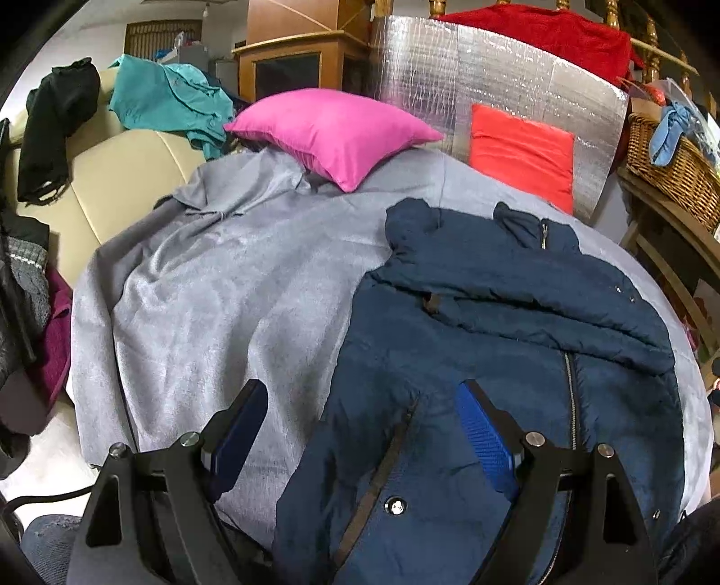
- Compute the norm of the vector from the pink pillow @ (333, 131) to the navy padded jacket @ (495, 324).
- 44.0 cm
- Could you estimate how far the spot at pixel (518, 154) is from the camera?
- 70.7 cm
- What's the distance to the navy padded jacket @ (495, 324) from the camera position?
- 25.0 cm
- does the pink pillow @ (333, 131) exceed 100 cm in distance from the camera
- nope
- how far is it the orange-red cushion @ (522, 153) to the grey blanket @ (216, 288)
- 96.1 cm
- At what distance from the camera does the grey blanket @ (216, 288) appear?
- 30.5 cm
- Does the spot at pixel (497, 464) fall at a range of less than 4 cm from the camera?
- nope
- Give me the depth of the orange-red cushion @ (522, 153).
- 70.3 cm
